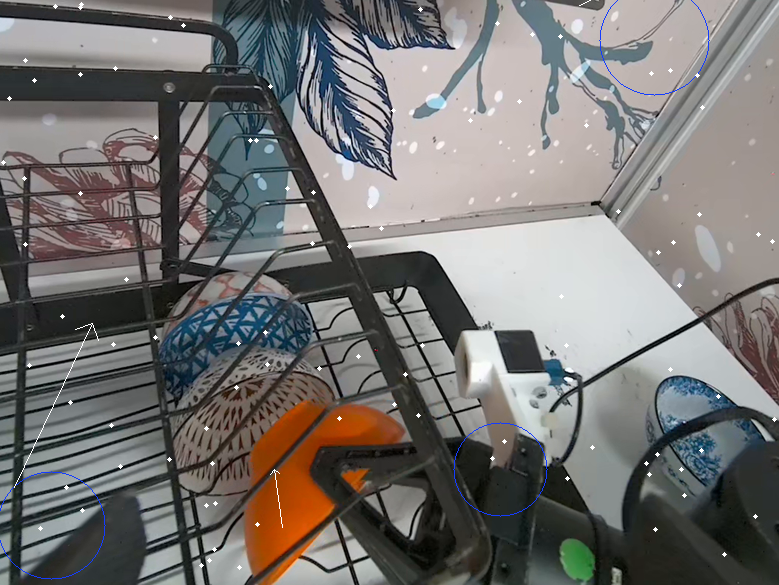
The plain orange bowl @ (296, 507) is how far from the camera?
~10.4 inches

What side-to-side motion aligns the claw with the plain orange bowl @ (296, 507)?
Left 1.7 inches

